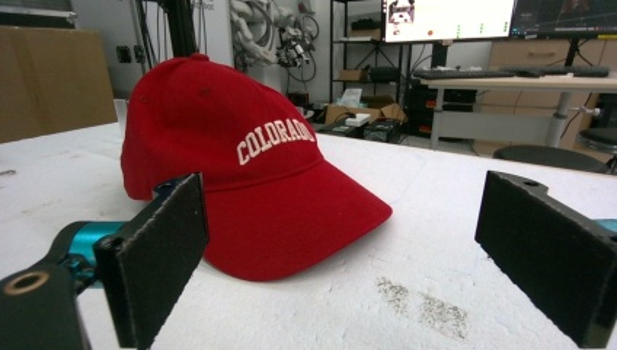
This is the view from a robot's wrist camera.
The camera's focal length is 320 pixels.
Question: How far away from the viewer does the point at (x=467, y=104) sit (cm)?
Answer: 234.5

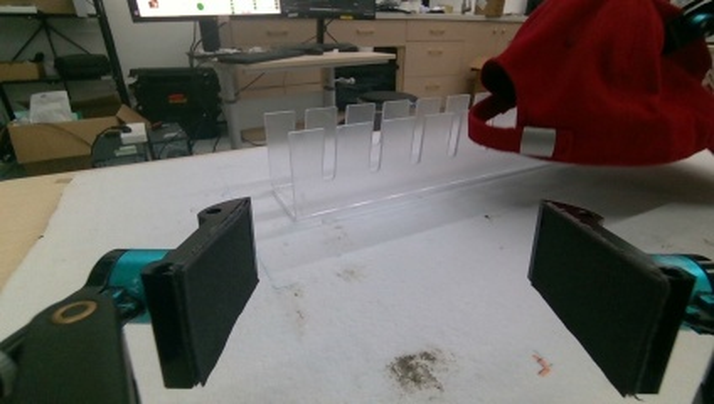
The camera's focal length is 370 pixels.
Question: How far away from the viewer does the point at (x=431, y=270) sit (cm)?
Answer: 22.4

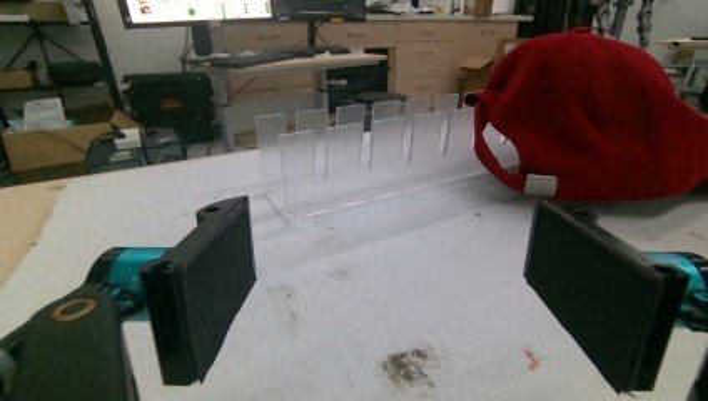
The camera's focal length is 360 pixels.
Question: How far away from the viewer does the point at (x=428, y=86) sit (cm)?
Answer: 304.9

